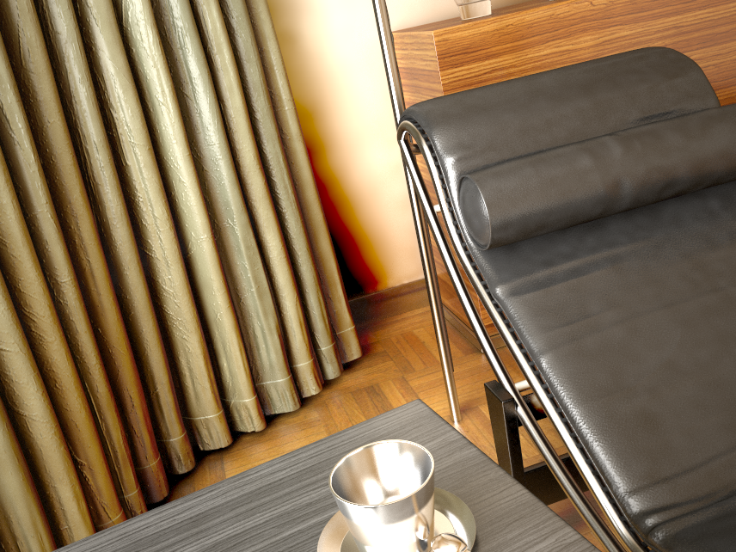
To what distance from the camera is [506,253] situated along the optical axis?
1284 mm

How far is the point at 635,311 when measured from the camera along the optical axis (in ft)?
3.94

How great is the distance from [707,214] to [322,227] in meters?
1.07

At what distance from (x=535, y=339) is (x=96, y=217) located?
0.98m

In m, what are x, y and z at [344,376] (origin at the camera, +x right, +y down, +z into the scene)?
(-0.07, 0.29, 2.20)

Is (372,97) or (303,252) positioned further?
(372,97)

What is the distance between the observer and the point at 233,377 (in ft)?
6.29

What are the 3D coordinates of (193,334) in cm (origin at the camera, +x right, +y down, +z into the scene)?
(-42, 14, 182)

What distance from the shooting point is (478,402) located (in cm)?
193

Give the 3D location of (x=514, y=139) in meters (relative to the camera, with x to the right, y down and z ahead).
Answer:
(0.26, -0.24, 1.34)

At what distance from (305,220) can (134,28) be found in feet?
2.28

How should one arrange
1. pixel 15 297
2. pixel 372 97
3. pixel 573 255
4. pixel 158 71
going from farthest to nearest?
pixel 372 97, pixel 158 71, pixel 15 297, pixel 573 255

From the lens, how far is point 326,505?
2.64 feet

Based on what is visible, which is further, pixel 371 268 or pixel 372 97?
pixel 371 268

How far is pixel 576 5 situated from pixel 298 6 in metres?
0.78

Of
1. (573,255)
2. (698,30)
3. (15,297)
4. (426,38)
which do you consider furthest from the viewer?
(698,30)

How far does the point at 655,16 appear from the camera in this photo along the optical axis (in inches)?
78.5

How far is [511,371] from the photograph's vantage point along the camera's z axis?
2040 millimetres

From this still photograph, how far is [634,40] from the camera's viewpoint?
6.55 feet

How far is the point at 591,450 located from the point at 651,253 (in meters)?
0.39

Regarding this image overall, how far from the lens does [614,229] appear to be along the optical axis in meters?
1.31

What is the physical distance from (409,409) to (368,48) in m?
1.56

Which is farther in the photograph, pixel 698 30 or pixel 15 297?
pixel 698 30
